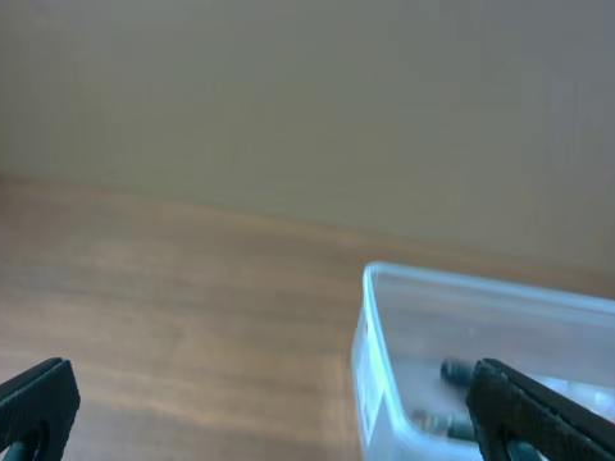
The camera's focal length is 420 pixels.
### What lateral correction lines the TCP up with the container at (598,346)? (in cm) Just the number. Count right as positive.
31.5

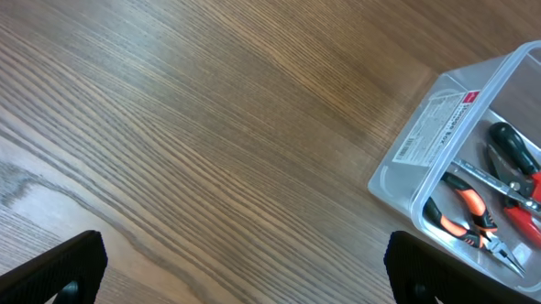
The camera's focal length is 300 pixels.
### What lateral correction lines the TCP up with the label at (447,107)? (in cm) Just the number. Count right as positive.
18.6

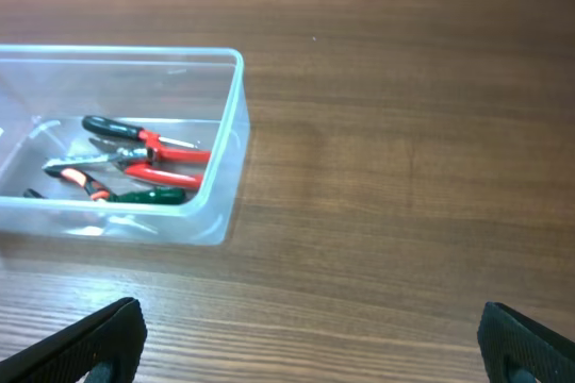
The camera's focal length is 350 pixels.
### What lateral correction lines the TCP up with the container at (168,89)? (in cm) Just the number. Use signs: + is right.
-16.4

